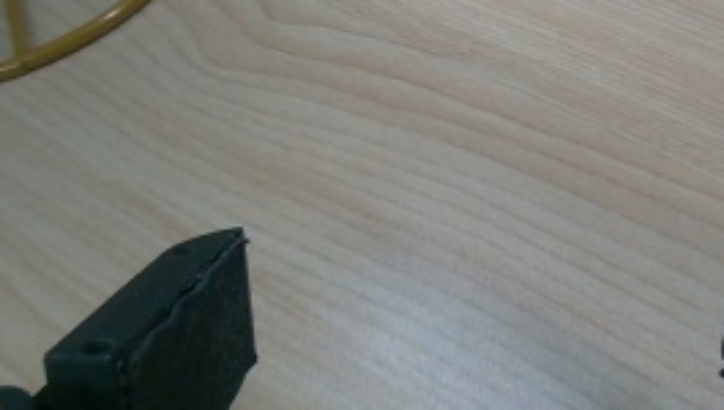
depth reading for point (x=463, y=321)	5.4 inches
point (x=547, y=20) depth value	7.3 inches
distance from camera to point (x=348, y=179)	6.4 inches
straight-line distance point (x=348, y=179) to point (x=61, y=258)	3.0 inches
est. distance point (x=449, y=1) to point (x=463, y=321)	4.3 inches
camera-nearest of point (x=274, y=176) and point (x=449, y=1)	point (x=274, y=176)
